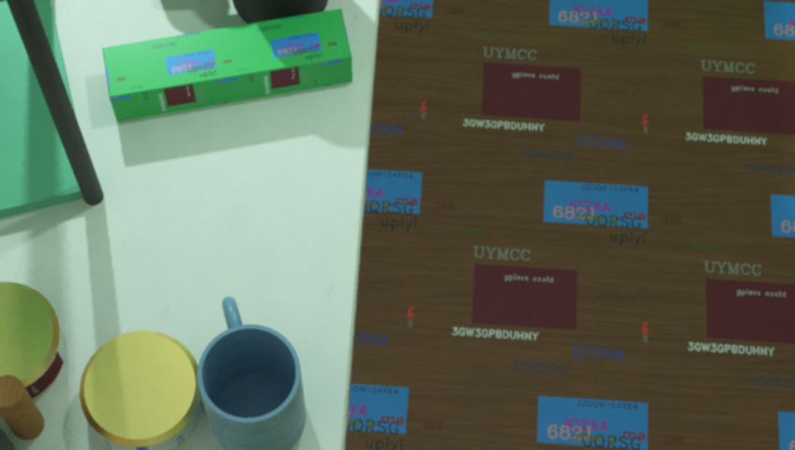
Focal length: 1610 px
Query: What's the z-distance of the spot at <25, 195> from the camera? (Unit: cm) No need to be exact. Say it as you would aloud.
Result: One hundred twenty centimetres
Query: how far away is the can at <142, 392> from the camera in this shot
(Unit: cm) No need to be exact. Say it as you would aloud.
Result: One hundred twelve centimetres
Query: The mug at <251, 386> — depth? (Unit: cm) No need to be exact. Say it as you would aloud.
Result: One hundred fifteen centimetres
Query: Is the cylinder at <20, 409> less than 70 centimetres out from the lens?
Result: No
